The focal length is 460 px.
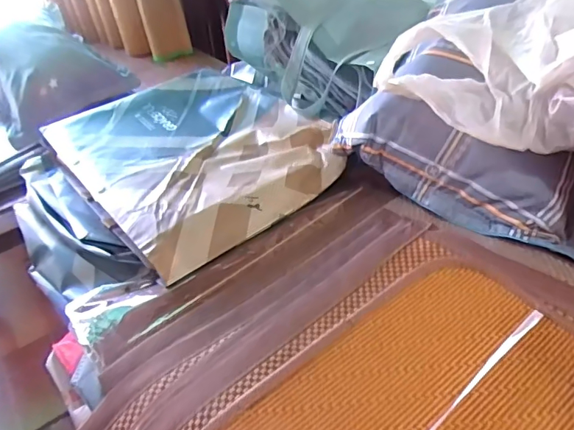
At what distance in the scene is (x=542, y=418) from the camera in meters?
0.397

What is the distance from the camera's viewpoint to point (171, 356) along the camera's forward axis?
0.492m

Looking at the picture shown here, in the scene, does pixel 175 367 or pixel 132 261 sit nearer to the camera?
pixel 175 367

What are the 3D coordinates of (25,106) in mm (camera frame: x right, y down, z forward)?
(-768, -319, 1356)

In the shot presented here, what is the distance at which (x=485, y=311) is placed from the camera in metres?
0.477

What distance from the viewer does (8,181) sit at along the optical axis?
135.5 cm

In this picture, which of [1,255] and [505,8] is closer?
[505,8]

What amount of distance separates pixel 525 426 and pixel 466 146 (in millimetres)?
355

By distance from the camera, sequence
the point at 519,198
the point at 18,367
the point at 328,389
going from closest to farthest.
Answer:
1. the point at 328,389
2. the point at 519,198
3. the point at 18,367

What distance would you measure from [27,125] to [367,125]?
3.604 ft

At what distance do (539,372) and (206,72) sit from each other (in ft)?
2.988

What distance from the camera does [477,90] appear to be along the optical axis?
1.966 ft

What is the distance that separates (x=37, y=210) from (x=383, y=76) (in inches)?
26.00

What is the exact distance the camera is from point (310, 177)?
28.18 inches

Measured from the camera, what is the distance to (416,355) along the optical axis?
44.5 centimetres

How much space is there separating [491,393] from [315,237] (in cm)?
30.5

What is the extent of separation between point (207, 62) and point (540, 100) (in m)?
2.250

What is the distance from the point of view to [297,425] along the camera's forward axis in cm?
39.9

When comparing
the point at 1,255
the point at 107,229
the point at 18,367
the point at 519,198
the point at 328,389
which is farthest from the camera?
the point at 1,255

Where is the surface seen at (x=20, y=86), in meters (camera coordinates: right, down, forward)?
(-0.811, -0.390, 1.404)

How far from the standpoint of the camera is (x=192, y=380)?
459mm

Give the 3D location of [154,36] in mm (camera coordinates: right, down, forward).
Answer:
(-649, -877, 2271)

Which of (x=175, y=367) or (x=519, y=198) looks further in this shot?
(x=519, y=198)
